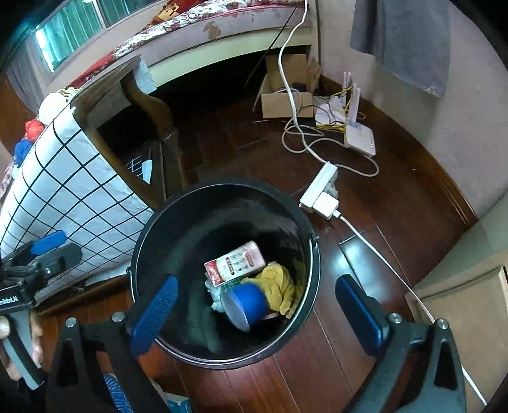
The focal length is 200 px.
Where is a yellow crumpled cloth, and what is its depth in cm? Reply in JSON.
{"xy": [279, 284], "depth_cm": 32.0}
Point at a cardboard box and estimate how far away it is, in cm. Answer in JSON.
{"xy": [283, 97], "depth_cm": 61.0}
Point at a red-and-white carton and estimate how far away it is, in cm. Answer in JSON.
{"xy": [237, 262], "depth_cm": 32.4}
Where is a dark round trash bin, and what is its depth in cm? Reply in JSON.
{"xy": [143, 241], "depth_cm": 24.0}
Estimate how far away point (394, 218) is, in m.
0.435
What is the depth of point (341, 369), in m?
0.296
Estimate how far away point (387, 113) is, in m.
0.526
